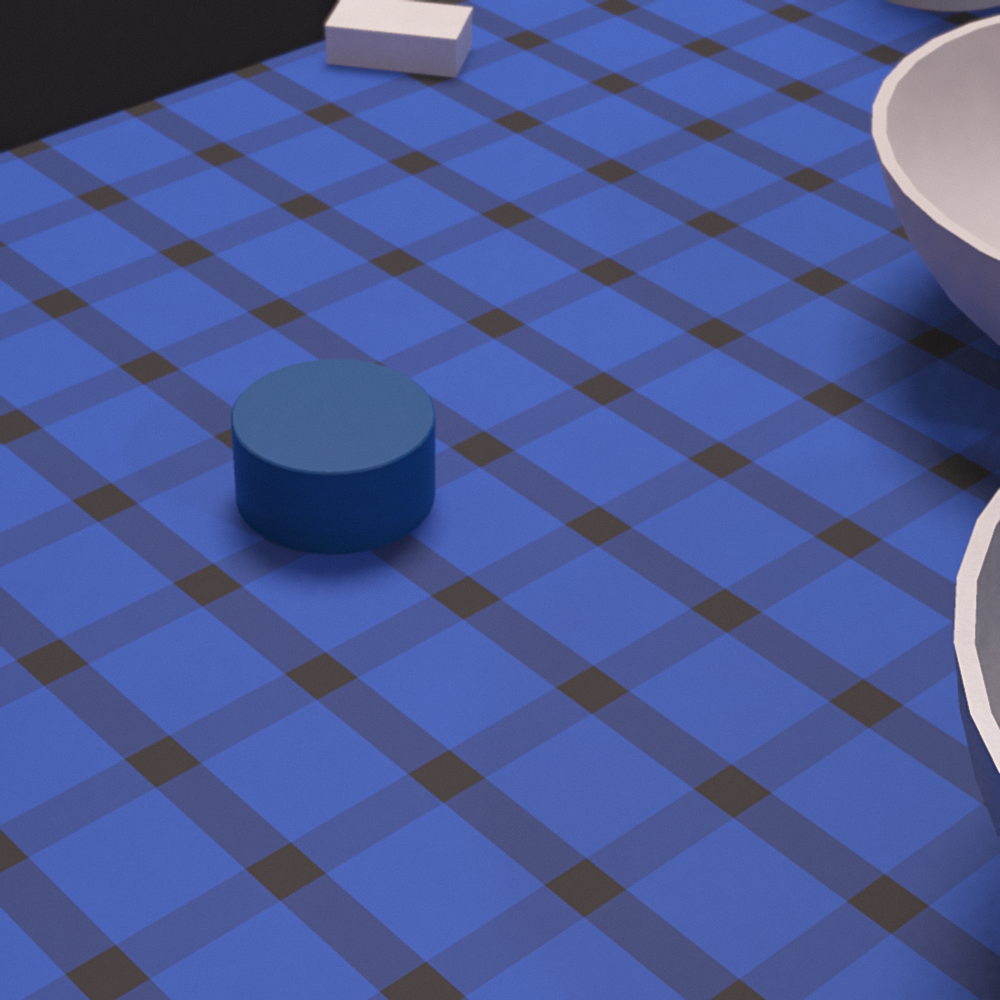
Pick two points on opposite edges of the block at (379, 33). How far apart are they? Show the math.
Real size ≈ 4.0 cm
Endpoints: (326, 28), (471, 43)
Apparent size = sqrt((471 - 326)^2 + (43 - 28)^2) = 146 px
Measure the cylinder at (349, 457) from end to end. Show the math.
Real size ≈ 4.0 cm
Endpoints: (233, 457), (435, 457)
Apparent size = 435 - 233 = 202 px
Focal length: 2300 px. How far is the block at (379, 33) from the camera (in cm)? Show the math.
Depth = focal length * real size / apparent size = 2300 * 4.0 / 146 = 63.0 cm
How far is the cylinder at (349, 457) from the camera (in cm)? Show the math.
Depth = focal length * real size / apparent size = 2300 * 4.0 / 202 = 45.5 cm
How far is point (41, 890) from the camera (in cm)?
38.1
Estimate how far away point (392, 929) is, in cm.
37.5
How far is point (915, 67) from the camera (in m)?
0.527
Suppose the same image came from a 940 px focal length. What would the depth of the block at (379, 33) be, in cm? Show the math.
Depth = focal length * real size / apparent size = 940 * 4.0 / 146 = 25.8 cm
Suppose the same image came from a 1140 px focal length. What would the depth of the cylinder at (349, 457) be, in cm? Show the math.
Depth = focal length * real size / apparent size = 1140 * 4.0 / 202 = 22.6 cm
